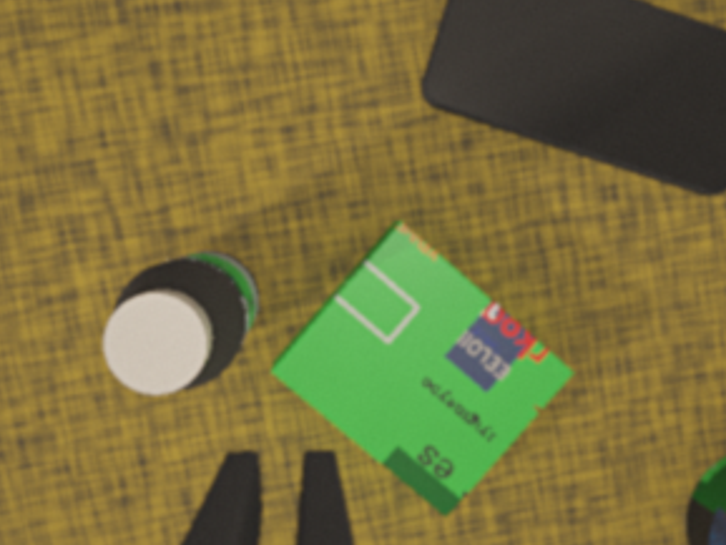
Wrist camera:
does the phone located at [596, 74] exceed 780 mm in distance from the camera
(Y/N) N
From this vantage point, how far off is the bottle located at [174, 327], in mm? Around 221 mm.
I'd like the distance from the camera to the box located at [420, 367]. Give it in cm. I'd say 33.7 cm.
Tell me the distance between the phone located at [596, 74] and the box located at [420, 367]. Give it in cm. Somewhere around 15.9 cm.
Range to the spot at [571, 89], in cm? 35.3 cm, roughly.
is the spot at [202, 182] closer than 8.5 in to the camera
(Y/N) N
